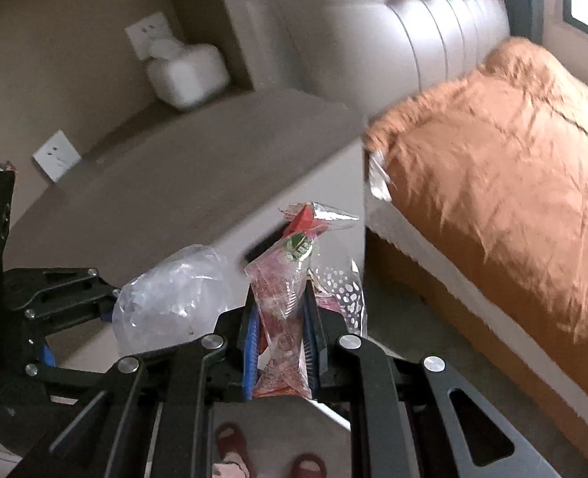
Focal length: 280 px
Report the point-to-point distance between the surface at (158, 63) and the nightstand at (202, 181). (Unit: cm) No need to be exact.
Approx. 28 cm.
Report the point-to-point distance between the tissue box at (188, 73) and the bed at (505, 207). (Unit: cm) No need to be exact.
Approx. 66 cm.
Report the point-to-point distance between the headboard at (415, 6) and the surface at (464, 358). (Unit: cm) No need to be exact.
Approx. 110 cm.
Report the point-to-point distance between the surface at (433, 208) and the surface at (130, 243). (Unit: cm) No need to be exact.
Approx. 54 cm.
